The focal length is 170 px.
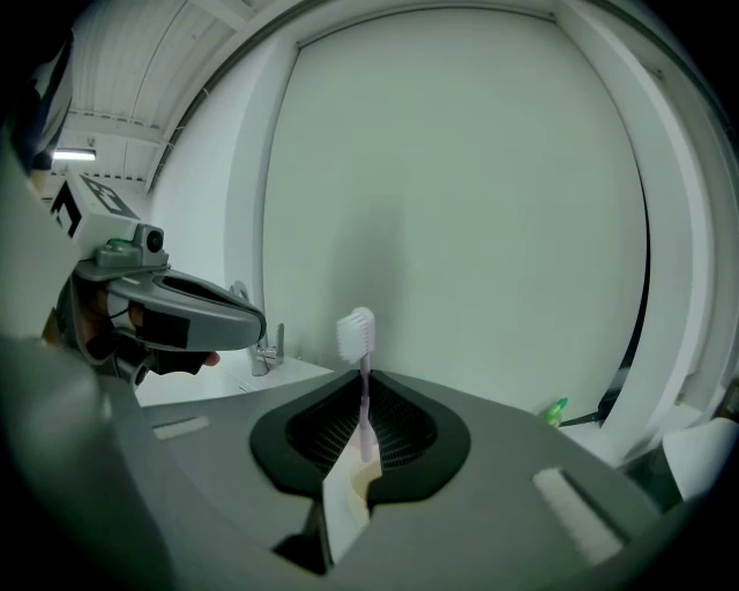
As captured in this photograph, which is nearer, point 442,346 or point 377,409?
point 377,409

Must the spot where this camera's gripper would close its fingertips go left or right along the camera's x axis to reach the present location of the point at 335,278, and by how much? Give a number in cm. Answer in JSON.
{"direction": "left", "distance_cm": 9.9}

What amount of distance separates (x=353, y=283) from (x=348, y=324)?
0.454 meters

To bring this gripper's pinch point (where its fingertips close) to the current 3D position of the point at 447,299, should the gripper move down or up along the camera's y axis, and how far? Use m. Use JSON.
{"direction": "up", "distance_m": 0.030}

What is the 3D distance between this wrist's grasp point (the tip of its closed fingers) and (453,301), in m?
0.430

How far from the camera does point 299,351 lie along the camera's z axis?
662 millimetres

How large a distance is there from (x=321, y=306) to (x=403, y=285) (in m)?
0.291

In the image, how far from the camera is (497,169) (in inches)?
14.10

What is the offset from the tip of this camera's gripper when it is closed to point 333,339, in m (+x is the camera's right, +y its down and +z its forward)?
(-0.116, 0.120, 0.495)

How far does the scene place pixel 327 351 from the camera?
2.020 feet

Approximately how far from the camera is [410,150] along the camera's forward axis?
42.7 centimetres

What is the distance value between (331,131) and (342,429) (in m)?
0.787

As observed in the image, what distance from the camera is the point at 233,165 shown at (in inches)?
19.12

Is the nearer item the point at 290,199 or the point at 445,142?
the point at 445,142

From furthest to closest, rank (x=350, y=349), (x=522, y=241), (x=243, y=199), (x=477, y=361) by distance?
(x=243, y=199) > (x=477, y=361) > (x=522, y=241) > (x=350, y=349)

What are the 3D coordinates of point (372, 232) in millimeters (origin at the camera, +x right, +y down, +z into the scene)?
(13, -174, 502)

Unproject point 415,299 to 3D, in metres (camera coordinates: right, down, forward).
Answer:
(0.136, 0.024, 0.491)

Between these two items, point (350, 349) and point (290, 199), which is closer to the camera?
point (350, 349)

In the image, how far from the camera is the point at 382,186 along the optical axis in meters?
0.472

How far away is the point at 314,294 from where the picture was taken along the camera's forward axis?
599 millimetres

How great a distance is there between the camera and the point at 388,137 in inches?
17.34

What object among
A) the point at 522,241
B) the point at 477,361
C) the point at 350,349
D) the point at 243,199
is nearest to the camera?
the point at 350,349

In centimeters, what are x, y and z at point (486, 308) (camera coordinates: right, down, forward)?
(33.0, 4.9, 43.1)

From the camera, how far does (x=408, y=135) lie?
42.0 centimetres

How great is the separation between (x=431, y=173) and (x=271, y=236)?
61.3cm

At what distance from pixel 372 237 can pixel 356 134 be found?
37.3cm

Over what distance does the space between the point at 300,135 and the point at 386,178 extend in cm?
44.4
